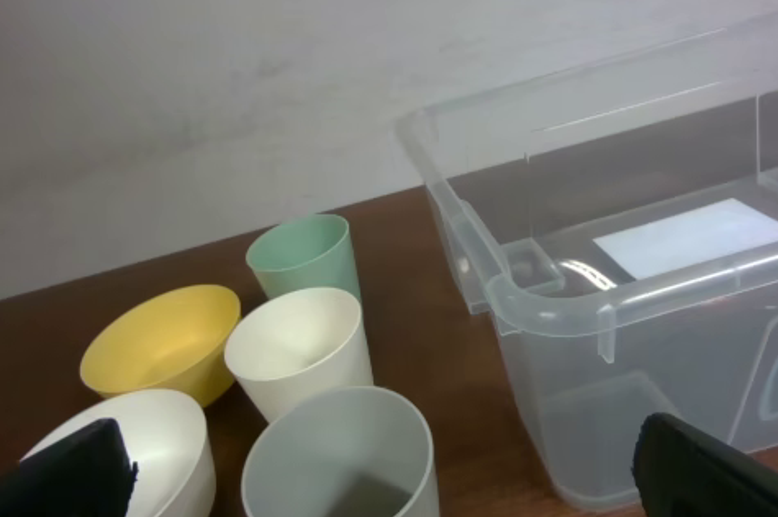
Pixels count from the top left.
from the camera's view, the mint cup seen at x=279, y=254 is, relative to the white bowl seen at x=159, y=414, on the right.
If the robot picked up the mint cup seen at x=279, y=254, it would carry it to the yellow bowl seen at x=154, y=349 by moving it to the left in the frame.
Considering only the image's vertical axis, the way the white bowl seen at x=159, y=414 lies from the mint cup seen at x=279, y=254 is down.
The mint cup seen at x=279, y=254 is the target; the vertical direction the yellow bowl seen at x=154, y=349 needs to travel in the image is up.
